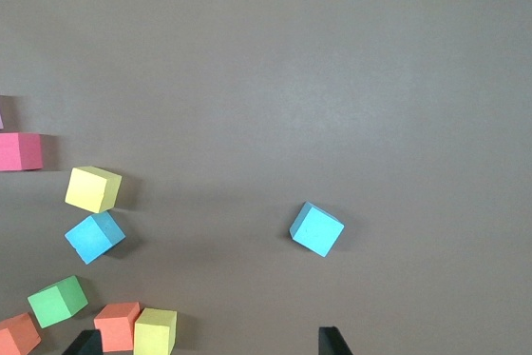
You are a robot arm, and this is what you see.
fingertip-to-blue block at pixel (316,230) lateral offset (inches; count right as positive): 5
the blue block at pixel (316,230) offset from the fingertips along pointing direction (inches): 16
